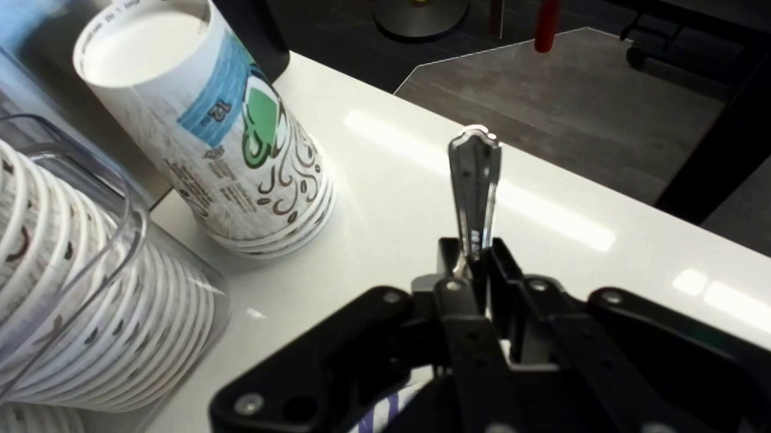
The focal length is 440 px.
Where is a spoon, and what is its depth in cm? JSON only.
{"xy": [476, 186], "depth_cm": 16.3}
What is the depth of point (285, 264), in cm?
27.3
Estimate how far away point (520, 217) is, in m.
0.265
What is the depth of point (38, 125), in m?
0.197
